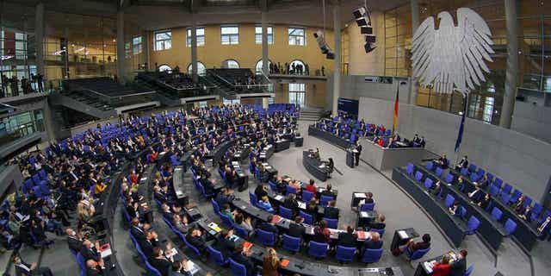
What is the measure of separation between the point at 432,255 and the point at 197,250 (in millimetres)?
6358

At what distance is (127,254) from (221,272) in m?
2.72

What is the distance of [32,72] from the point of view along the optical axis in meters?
20.8

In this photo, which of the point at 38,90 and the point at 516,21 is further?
the point at 38,90

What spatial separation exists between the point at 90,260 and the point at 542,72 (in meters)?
15.6

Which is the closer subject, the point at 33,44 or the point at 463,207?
the point at 463,207

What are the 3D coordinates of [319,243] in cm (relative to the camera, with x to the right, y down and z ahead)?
(110, 261, 758)

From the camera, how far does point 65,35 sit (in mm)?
24766

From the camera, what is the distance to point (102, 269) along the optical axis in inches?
257

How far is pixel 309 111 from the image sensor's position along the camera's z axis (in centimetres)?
3322

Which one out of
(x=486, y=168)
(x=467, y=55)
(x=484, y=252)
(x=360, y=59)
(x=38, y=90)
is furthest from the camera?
(x=360, y=59)

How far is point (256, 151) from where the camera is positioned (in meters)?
16.4

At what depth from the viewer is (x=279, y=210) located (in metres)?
9.98

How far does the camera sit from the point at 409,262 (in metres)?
8.04

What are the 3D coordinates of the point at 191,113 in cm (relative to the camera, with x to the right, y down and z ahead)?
(-828, -242, 3019)

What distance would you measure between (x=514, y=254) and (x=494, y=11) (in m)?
11.4

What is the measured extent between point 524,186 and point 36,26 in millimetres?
28447

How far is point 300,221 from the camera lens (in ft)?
26.9

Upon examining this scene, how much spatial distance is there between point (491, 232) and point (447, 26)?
7.92m

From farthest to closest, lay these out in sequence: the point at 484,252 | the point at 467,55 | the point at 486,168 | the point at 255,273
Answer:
the point at 486,168 > the point at 467,55 > the point at 484,252 > the point at 255,273

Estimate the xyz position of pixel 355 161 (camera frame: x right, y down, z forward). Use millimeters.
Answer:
(4156, 1235, 15961)

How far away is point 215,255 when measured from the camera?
729 centimetres

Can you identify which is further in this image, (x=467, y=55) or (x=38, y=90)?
(x=38, y=90)
